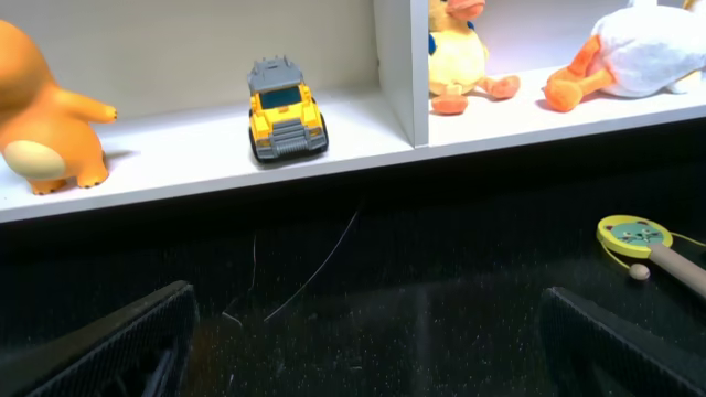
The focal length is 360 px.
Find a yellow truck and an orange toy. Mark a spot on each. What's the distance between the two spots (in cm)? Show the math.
Yellow truck: at (288, 125), depth ≈ 28.4 cm
Orange toy: at (50, 143), depth ≈ 27.9 cm
Offset across the image ≈ 18.8 cm
Depth offset = 28.4 - 27.9 = 0.5 cm
Straight-line distance = sqrt(offset across the image^2 + depth offset^2) = sqrt(18.8^2 + 0.5^2) = 18.8 cm
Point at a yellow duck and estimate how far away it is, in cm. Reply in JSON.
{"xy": [457, 49], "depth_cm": 33.9}
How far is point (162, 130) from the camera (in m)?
0.40
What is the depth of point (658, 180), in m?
0.39
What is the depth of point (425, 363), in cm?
24.6
